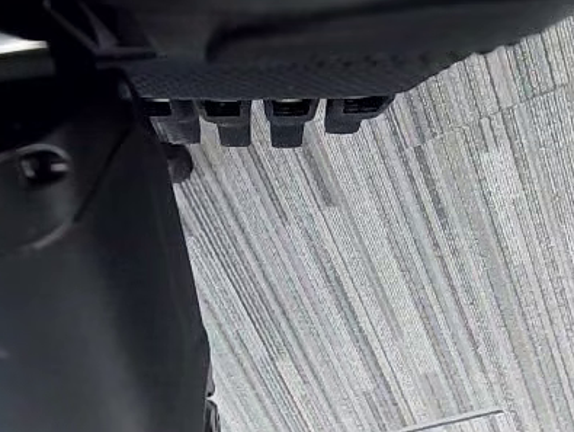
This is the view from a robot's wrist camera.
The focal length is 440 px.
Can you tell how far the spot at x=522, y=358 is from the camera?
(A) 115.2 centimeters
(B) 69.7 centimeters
B
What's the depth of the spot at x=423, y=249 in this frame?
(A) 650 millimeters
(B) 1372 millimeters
A
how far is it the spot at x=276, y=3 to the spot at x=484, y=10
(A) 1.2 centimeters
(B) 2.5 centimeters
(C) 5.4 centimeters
B
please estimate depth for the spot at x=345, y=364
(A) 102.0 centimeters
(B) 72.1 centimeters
B
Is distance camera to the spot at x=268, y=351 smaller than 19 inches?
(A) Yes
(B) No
B
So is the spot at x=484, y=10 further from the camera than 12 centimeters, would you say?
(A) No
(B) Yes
A
